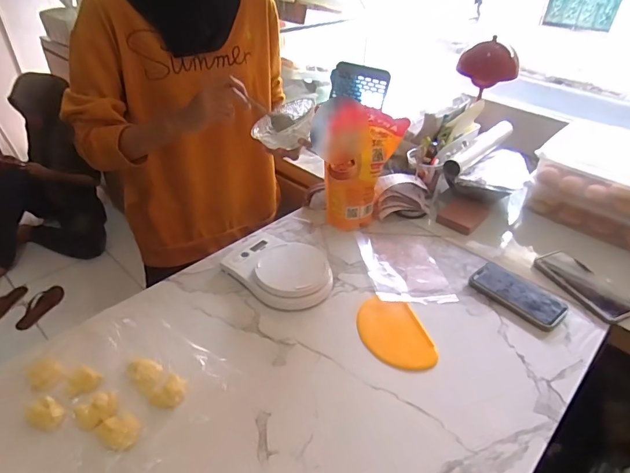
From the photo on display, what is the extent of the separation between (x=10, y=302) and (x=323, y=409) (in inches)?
67.86

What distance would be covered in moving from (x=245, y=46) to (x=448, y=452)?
0.761 meters

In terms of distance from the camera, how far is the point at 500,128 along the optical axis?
3.580 feet

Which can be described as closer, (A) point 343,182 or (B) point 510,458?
(B) point 510,458

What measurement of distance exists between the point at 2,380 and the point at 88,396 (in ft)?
0.395

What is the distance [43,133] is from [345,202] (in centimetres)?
173.0

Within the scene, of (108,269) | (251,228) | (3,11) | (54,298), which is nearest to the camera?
(251,228)

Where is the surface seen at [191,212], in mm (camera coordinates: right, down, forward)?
(-255, -50, 876)

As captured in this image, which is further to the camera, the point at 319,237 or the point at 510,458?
the point at 319,237

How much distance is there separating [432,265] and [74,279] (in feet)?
5.612

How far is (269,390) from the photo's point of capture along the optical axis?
1.903 feet

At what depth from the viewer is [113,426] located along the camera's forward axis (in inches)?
20.32

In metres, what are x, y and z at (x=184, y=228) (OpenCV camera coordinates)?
(-0.272, -0.016, 0.883)

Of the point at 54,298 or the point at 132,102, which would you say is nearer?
the point at 132,102

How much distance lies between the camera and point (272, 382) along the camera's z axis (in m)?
0.589

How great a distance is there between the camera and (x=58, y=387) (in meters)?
0.554

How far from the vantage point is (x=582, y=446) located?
0.839 meters

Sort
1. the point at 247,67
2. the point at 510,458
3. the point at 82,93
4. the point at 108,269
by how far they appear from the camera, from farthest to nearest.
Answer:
the point at 108,269 → the point at 247,67 → the point at 82,93 → the point at 510,458

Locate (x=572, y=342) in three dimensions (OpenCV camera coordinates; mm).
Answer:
(402, 166, 661)

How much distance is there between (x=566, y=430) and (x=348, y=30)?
1.330 meters

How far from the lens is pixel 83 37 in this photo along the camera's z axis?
0.696 metres

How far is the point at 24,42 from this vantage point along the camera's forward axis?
2.308 meters

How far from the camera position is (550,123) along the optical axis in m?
1.071
